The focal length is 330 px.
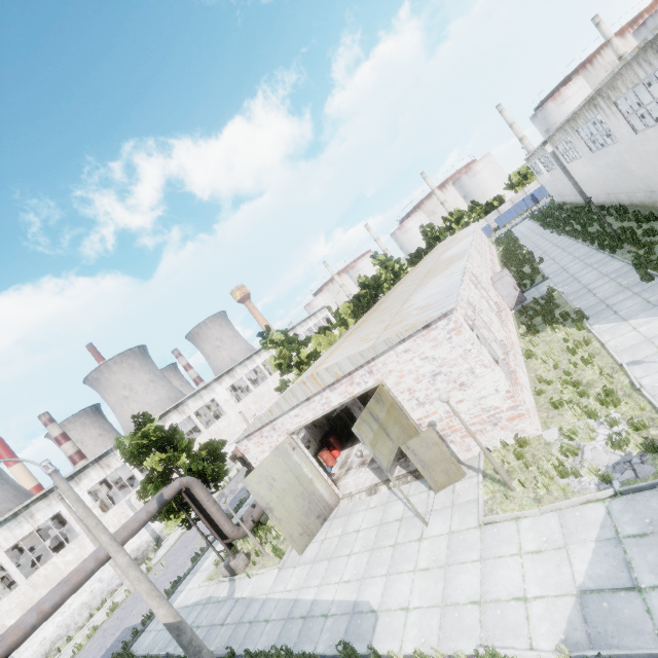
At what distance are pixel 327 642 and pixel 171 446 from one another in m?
12.8

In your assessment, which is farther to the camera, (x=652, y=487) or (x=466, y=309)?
(x=466, y=309)

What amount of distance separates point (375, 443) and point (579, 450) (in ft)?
18.0

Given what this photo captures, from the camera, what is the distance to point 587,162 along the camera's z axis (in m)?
26.1

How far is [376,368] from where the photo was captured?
12125 millimetres

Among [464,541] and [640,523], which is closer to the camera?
[640,523]

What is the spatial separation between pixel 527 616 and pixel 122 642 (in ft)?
66.8

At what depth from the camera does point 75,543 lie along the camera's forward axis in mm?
26312

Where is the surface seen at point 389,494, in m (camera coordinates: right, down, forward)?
(2.42, 6.63, 13.23)

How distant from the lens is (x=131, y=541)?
28.8m

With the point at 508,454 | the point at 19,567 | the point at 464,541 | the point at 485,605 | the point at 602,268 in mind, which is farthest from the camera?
the point at 19,567

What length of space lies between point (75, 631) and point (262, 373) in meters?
53.0

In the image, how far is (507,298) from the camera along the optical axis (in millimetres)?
21984

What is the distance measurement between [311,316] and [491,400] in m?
57.8

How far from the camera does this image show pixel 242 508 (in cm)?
2380

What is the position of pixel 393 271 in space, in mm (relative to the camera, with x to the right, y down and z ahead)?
(11707, -10395, 59938)

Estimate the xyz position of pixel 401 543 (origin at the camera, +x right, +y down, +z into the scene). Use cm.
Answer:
(230, 681, 1045)

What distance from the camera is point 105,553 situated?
12633 millimetres

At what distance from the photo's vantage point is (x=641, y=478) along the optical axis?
734 cm

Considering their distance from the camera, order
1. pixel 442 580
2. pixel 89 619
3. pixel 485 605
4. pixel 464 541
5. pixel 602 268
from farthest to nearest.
1. pixel 89 619
2. pixel 602 268
3. pixel 464 541
4. pixel 442 580
5. pixel 485 605

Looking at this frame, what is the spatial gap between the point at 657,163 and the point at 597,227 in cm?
891

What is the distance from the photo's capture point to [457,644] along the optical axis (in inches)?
273

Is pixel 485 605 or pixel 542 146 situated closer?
pixel 485 605
